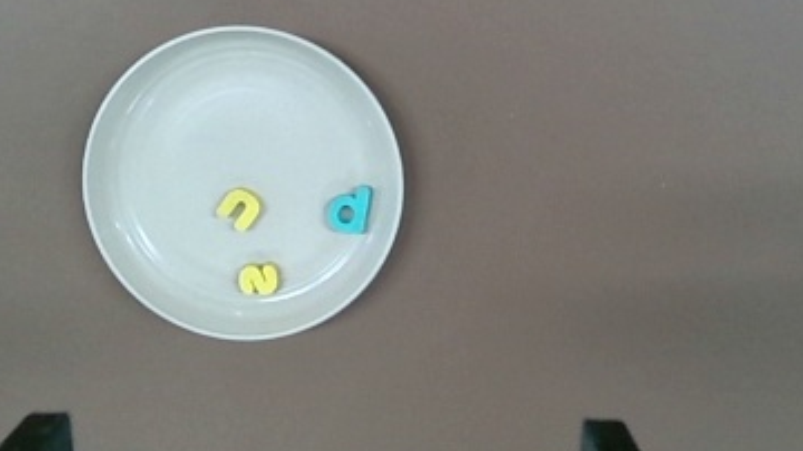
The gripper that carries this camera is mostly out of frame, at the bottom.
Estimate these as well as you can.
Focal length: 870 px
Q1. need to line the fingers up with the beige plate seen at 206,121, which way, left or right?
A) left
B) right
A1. A) left

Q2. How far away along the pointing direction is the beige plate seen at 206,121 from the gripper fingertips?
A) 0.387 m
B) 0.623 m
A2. A) 0.387 m

